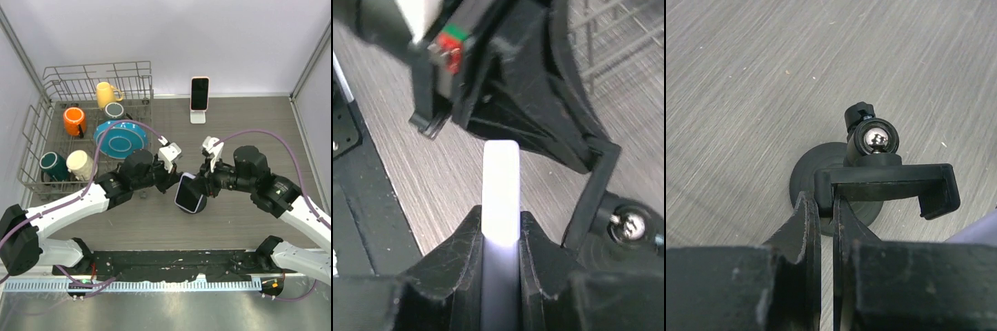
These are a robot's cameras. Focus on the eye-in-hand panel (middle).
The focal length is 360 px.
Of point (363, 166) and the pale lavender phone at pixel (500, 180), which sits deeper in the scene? point (363, 166)
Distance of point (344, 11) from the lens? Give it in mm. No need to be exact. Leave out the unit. 150
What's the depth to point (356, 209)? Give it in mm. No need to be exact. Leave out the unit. 443
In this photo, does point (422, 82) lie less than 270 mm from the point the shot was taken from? Yep.
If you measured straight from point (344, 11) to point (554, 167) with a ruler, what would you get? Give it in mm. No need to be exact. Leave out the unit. 284
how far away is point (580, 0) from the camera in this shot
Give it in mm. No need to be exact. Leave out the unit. 451
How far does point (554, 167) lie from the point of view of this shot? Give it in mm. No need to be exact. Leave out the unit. 395
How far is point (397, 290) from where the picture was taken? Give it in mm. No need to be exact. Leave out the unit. 37
